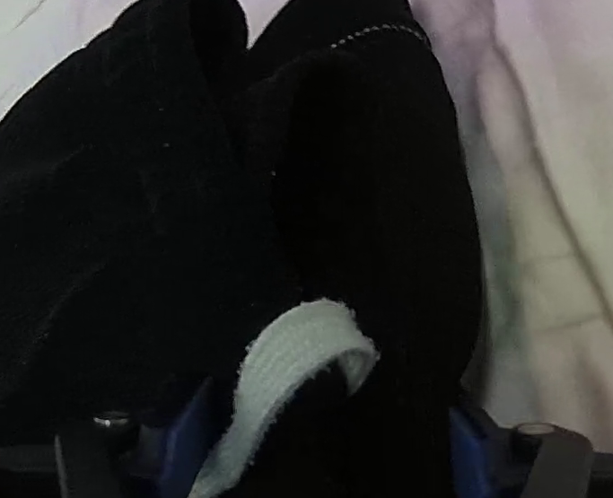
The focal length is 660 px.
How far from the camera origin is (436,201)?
15.2cm

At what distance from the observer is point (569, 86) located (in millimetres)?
174

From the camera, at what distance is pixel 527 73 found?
185mm

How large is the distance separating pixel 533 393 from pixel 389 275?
0.052 meters

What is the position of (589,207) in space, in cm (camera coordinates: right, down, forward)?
(7.2, -1.0, 16.0)

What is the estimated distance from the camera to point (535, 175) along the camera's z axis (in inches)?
6.90

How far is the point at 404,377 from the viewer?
5.19 inches

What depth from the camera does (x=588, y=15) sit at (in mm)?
176

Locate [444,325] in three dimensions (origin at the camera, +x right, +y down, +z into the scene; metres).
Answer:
(0.030, 0.017, 0.142)

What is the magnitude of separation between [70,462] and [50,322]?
0.083m

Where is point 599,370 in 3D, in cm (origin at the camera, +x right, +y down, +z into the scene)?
(7.0, 2.9, 14.7)

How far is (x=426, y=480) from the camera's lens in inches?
5.00

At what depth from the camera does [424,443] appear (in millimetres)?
128

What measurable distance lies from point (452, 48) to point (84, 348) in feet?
0.479

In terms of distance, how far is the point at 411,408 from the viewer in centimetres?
12.9

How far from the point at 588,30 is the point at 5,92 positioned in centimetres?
48.6
